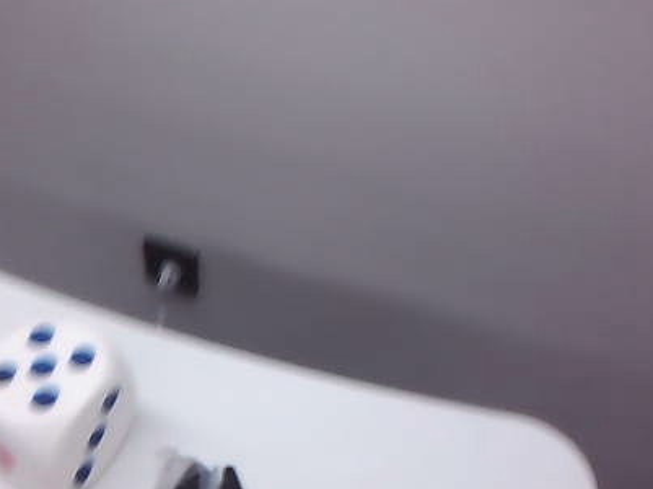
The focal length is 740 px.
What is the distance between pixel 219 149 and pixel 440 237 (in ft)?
0.98

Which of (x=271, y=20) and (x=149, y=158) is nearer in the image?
(x=271, y=20)

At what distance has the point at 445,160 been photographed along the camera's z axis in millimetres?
841

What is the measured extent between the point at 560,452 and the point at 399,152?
39.7cm

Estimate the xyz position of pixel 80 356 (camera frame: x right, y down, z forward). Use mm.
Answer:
(-159, 72, 477)

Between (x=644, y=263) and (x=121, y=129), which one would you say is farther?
(x=121, y=129)

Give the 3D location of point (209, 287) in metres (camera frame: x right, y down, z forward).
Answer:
(-0.179, 0.066, 1.125)

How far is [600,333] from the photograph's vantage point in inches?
36.59

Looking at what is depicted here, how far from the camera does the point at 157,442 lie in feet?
1.75

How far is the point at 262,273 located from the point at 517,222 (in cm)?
37.3

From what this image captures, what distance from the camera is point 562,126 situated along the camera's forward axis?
0.77 m

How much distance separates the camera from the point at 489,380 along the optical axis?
104.8 centimetres

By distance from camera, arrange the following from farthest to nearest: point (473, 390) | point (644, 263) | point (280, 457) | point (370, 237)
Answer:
point (473, 390) > point (370, 237) > point (644, 263) > point (280, 457)

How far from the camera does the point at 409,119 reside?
0.82m

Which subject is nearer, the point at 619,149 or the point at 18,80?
the point at 619,149

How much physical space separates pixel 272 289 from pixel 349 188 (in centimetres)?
23.8

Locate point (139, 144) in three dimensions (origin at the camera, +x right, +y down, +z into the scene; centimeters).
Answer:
(-25.2, -13.5, 97.7)

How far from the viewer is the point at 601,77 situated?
72.3 centimetres

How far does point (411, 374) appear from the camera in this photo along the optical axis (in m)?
1.10

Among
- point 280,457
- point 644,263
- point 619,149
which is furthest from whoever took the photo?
point 644,263

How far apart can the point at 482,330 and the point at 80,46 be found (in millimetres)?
632

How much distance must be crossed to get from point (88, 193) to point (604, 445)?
80.5 centimetres

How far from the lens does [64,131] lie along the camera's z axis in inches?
39.70
